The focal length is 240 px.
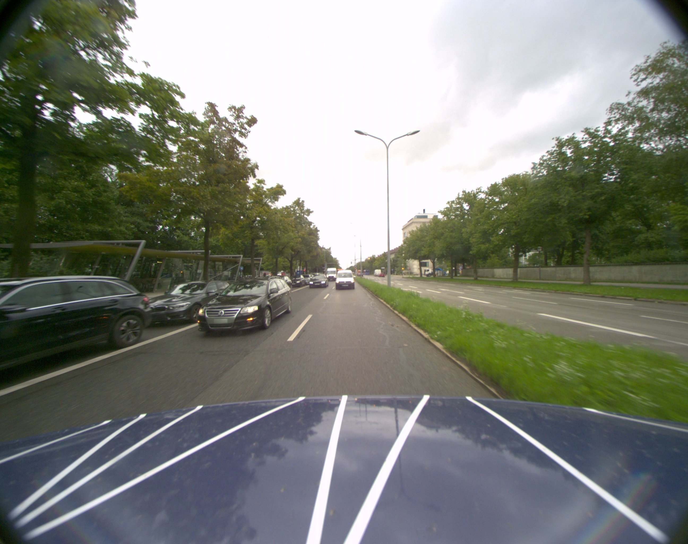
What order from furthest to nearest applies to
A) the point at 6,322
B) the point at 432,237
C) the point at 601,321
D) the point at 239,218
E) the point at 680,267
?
the point at 432,237, the point at 680,267, the point at 239,218, the point at 601,321, the point at 6,322

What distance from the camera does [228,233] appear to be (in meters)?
19.8

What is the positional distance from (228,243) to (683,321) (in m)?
27.6

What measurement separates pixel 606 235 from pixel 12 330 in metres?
55.3

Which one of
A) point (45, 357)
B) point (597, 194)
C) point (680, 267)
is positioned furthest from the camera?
point (680, 267)

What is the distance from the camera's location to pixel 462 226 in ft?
117

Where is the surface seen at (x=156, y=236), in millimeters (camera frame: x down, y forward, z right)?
(-6027, 38136, -29860)

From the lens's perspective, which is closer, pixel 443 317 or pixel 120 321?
pixel 120 321

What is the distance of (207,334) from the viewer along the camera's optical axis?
5.96 metres

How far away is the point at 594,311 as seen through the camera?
978cm

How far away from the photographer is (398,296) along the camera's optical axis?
1252cm

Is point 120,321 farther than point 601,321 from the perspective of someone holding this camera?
No

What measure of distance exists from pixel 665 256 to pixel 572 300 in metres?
20.4

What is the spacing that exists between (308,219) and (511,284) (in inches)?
1056

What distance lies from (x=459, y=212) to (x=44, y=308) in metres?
38.9

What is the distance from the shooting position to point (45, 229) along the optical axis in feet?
56.5

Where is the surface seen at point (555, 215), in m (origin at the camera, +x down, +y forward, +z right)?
(-4.93, 20.16, 17.53)

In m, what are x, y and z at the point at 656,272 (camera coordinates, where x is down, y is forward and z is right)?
(-0.24, 23.42, 30.12)

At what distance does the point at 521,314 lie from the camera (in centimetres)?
892

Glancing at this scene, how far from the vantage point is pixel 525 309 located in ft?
34.0

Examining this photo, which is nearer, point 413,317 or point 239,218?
point 413,317

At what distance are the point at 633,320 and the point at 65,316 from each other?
14990 mm

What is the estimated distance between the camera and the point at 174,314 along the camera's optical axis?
7566 millimetres
